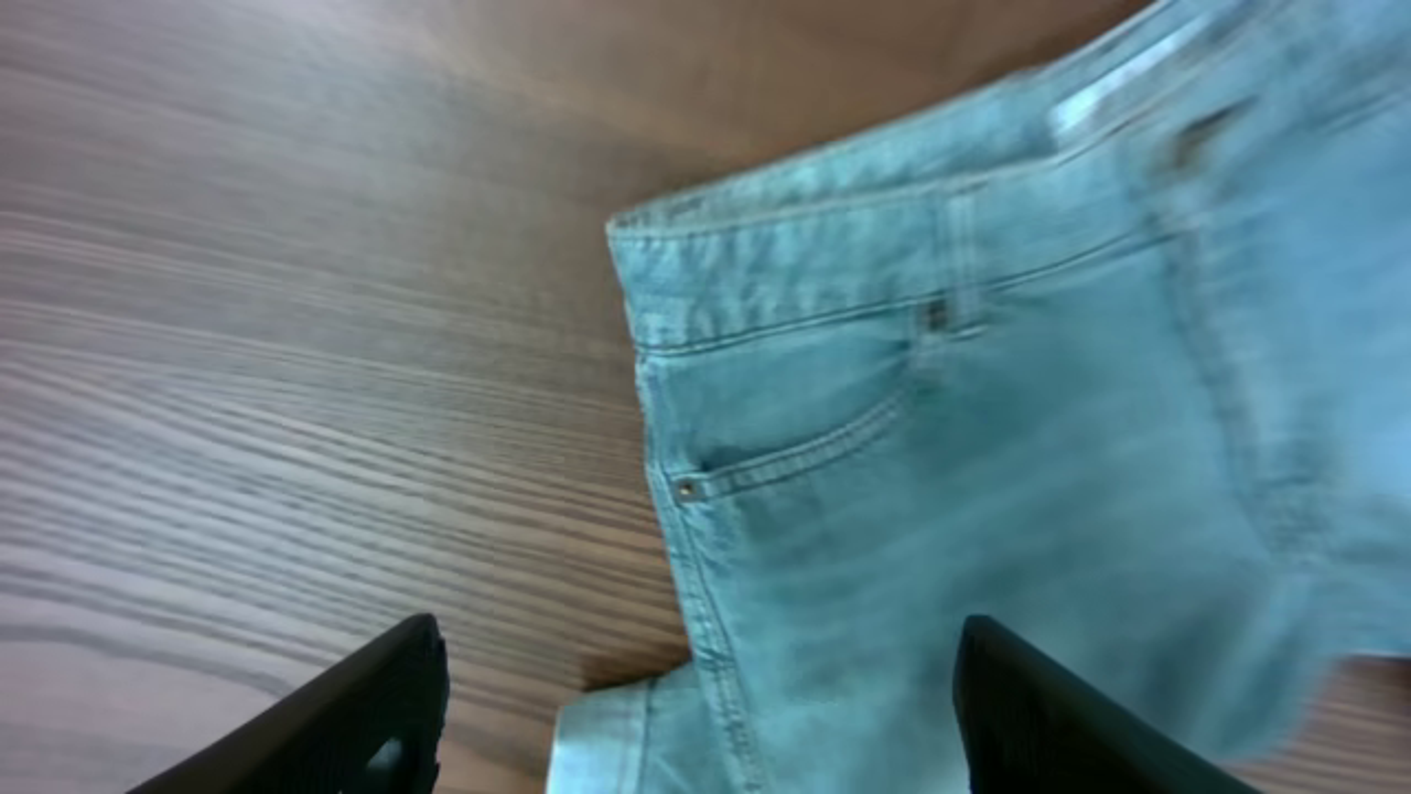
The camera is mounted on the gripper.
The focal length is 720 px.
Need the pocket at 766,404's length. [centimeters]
10.0 cm
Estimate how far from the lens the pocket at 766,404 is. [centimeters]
26.2 cm
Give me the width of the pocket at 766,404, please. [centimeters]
5.5 cm
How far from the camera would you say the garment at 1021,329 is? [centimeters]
26.2 cm
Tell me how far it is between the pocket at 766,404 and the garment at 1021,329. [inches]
3.9 in
